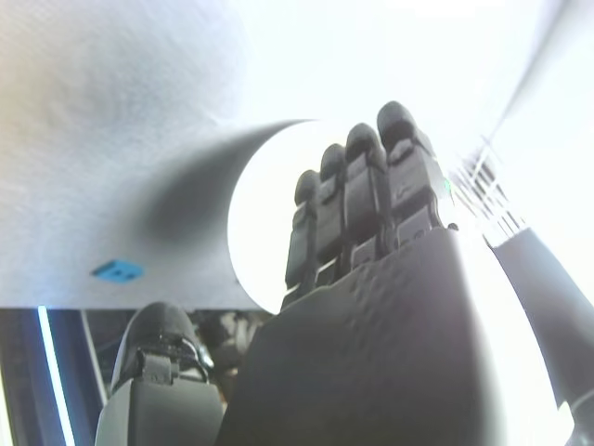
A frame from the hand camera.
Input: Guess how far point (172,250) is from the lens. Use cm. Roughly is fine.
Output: It's about 34cm away.
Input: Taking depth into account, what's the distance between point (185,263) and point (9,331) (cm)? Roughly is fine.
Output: 32cm or so.
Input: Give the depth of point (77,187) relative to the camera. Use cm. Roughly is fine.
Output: The depth is 21cm.
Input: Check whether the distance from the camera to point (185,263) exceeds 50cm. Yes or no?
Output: No
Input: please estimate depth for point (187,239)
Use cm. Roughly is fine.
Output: It's about 33cm away.
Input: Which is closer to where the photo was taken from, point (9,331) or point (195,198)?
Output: Point (195,198) sits closer.
